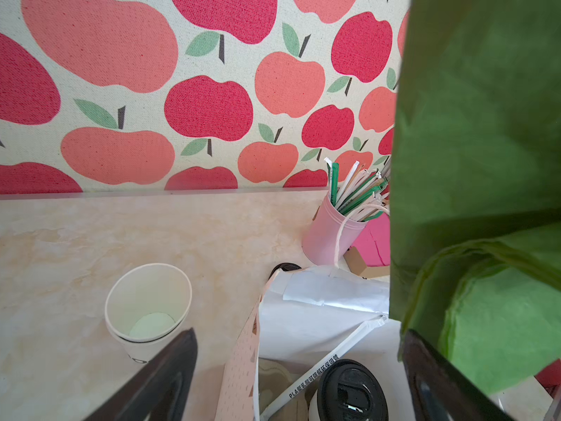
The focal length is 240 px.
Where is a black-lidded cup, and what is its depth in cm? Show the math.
Pixel: (353, 391)
Endpoints: (317, 389), (382, 389)
Span in the image = 382 - 317 = 65 px
Real span ≈ 8.1 cm
Depth = focal length * real span / span in the image = 240 * 8.1 / 65 = 29.9 cm
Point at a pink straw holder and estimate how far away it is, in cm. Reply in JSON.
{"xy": [331, 233], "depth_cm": 49.5}
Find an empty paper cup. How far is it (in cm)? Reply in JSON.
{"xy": [149, 302], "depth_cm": 34.5}
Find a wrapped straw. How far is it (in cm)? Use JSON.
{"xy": [329, 361], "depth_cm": 30.4}
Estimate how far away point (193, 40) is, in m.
0.396
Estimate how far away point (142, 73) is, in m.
0.395
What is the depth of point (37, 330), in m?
0.318
